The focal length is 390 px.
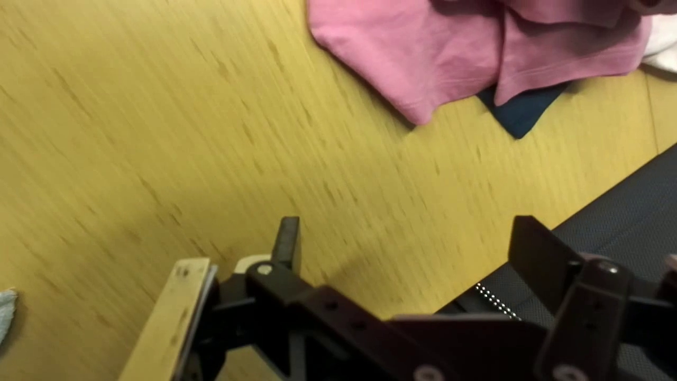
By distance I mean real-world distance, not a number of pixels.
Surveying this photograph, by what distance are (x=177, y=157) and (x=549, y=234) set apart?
7.59 inches

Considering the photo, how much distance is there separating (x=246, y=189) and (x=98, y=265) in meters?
0.097

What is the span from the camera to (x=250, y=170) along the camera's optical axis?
0.788 feet

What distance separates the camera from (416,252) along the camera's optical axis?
0.978 feet

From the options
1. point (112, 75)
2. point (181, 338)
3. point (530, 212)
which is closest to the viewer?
point (181, 338)

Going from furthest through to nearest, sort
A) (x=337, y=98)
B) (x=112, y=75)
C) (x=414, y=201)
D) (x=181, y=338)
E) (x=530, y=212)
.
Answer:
1. (x=530, y=212)
2. (x=414, y=201)
3. (x=337, y=98)
4. (x=112, y=75)
5. (x=181, y=338)

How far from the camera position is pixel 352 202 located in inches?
10.55

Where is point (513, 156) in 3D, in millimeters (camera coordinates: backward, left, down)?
(-296, -133, -27)

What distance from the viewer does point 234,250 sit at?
0.254 meters

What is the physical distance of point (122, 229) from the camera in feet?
0.751

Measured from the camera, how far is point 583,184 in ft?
1.070

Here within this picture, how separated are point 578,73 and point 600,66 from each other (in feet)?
0.043

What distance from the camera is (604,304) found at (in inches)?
3.63

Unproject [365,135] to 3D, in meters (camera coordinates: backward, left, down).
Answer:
(-0.255, -0.018, -0.037)

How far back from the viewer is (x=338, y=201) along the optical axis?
0.264m

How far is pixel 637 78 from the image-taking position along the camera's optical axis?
0.305 metres

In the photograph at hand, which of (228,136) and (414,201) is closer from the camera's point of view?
(228,136)

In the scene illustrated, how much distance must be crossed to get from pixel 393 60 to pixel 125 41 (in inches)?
5.65

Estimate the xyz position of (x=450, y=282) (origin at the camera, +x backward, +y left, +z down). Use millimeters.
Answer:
(-318, -92, 75)

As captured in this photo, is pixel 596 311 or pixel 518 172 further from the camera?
pixel 518 172

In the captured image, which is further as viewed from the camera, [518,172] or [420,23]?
[518,172]

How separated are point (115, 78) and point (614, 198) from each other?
386mm

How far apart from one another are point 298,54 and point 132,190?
4.88 inches
